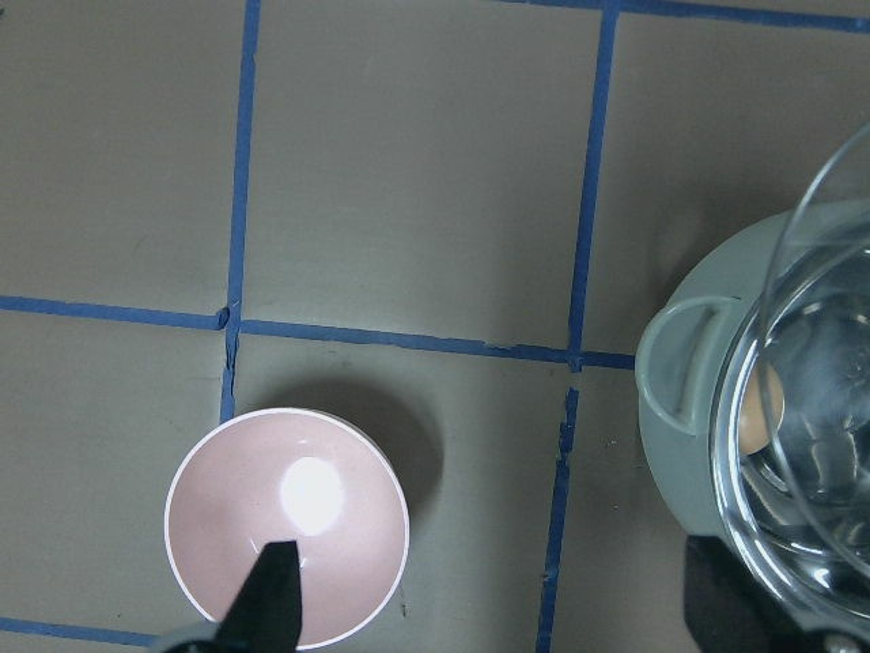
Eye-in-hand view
Guess how far the tan egg is from the lens. [cm] Roughly is fine. Number only. 36
If you want to line up with the tan egg, is it a left or a right move? right
